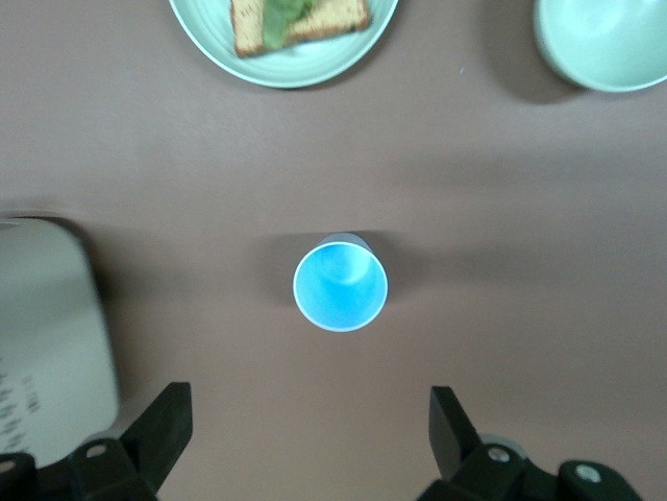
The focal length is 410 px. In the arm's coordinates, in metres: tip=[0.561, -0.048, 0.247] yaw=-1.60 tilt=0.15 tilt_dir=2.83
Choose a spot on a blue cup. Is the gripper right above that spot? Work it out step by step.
Blue cup: at (341, 286)
Going straight down, the gripper lands at: (337, 258)
Error right in the image ≈ 0.004 m
Error up in the image ≈ -0.029 m
Image right, in the arm's axes = (cos(yaw), sin(yaw)) = (cos(-1.60), sin(-1.60)) = (-0.029, -1.000)
Image up, in the arm's axes = (-sin(yaw), cos(yaw)) = (1.000, -0.029)
Move = error right × image right + error up × image up = 0.004 × (-0.029, -1.000) + (-0.029) × (1.000, -0.029) = (-0.029, -0.003) m
New position = tip + move = (0.561, -0.048) + (-0.029, -0.003) = (0.532, -0.051) m
Distance to move = √((-0.029)² + (-0.003)²) = 0.029 m
Lined up (within 0.02 m)? 0.029 ≥ 0.02, so no
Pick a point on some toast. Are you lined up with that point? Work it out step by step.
Toast: at (331, 18)
Going straight down, the gripper lands at: (337, 258)
Error right in the image ≈ 0.001 m
Error up in the image ≈ 0.211 m
Image right, in the arm's axes = (cos(yaw), sin(yaw)) = (cos(-1.60), sin(-1.60)) = (-0.029, -1.000)
Image up, in the arm's axes = (-sin(yaw), cos(yaw)) = (1.000, -0.029)
Move = error right × image right + error up × image up = 0.001 × (-0.029, -1.000) + 0.211 × (1.000, -0.029) = (0.211, -0.007) m
New position = tip + move = (0.561, -0.048) + (0.211, -0.007) = (0.772, -0.055) m
Distance to move = √(0.211² + (-0.007)²) = 0.211 m
Lined up (within 0.02 m)? 0.211 ≥ 0.02, so no
